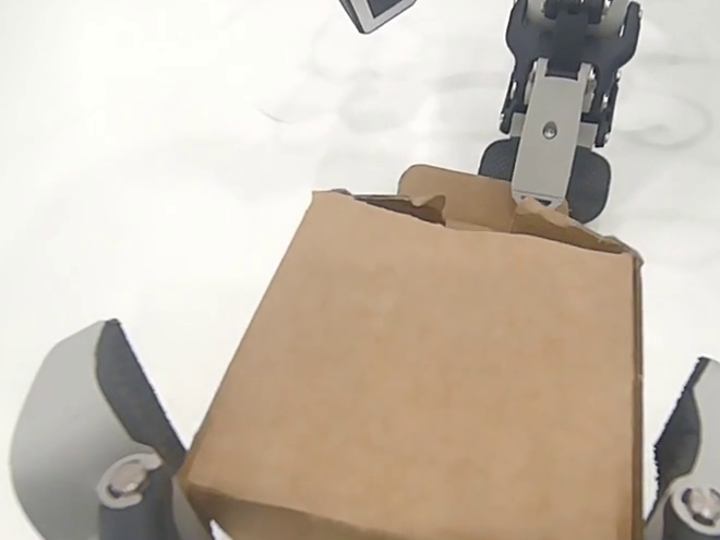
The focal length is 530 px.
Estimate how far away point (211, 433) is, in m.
0.10
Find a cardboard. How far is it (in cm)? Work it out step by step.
Position in the image: (422, 421)
Edges: (243, 340), (640, 441)
Apparent size = sqrt((640 - 243)^2 + (441 - 340)^2) = 410 px
Actual size: about 8.0 cm
Distance from the camera = focal length * actual size / apparent size = 530 * 8.0 / 410 = 10.3 cm
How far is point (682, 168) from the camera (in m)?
0.28
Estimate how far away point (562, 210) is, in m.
0.21
